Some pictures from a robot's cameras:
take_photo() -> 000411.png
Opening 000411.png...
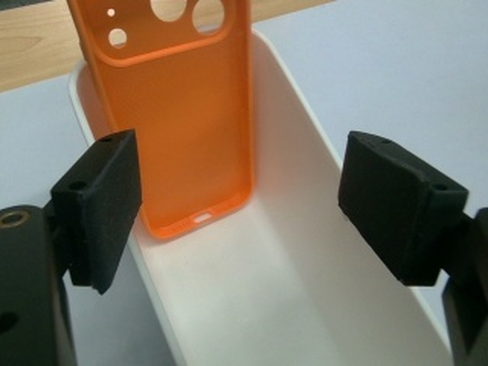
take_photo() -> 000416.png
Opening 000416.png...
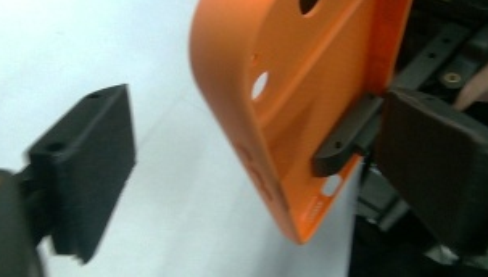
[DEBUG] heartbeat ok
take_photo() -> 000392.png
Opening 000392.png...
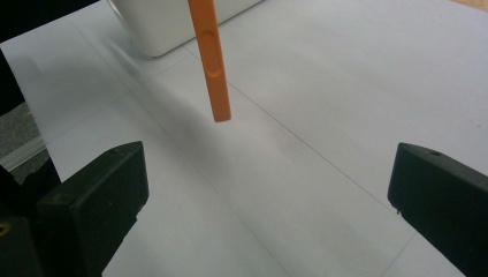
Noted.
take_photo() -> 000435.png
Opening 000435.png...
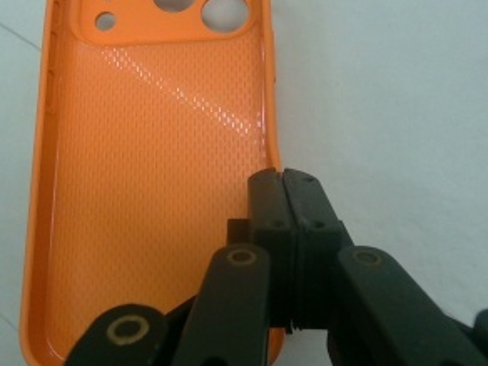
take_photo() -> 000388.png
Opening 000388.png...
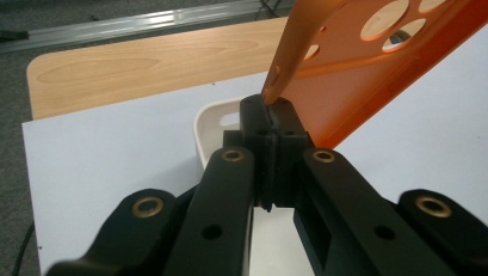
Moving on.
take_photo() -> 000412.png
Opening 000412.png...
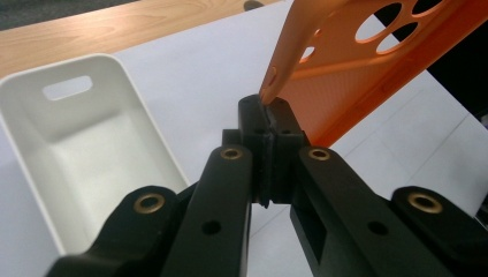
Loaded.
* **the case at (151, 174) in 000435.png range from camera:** 12.0 cm
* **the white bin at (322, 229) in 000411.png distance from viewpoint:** 17.2 cm
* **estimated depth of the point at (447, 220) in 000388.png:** 5.7 cm
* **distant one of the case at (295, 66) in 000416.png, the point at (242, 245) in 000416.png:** The point at (242, 245) in 000416.png
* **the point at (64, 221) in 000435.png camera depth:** 12.0 cm
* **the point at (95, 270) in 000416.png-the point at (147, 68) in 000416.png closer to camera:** The point at (95, 270) in 000416.png
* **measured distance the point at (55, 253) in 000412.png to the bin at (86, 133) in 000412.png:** 12.4 cm
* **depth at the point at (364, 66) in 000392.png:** 28.4 cm
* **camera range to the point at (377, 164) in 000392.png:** 21.8 cm
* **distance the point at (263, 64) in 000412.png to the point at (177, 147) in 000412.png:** 19.7 cm
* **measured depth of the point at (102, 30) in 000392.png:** 38.2 cm
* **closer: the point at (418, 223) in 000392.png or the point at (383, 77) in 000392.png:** The point at (418, 223) in 000392.png
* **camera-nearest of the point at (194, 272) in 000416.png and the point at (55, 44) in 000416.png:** The point at (194, 272) in 000416.png
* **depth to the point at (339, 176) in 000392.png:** 21.7 cm
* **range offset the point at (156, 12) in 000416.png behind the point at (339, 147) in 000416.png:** 24.6 cm
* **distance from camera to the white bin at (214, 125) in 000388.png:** 22.7 cm
